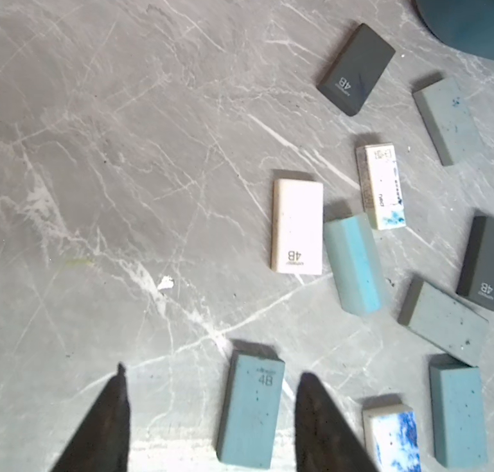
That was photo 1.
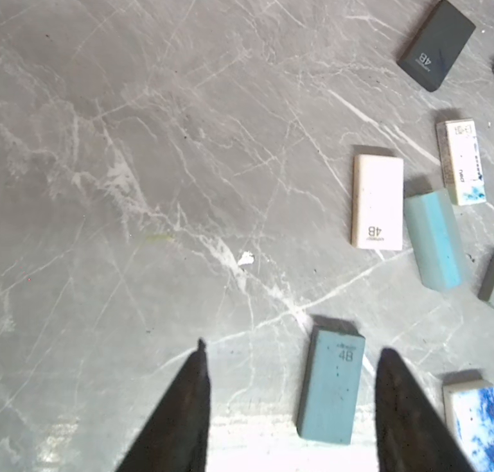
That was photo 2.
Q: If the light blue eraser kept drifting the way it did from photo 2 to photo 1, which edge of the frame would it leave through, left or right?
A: left
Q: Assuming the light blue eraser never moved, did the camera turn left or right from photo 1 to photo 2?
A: left
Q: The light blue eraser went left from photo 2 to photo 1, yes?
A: yes
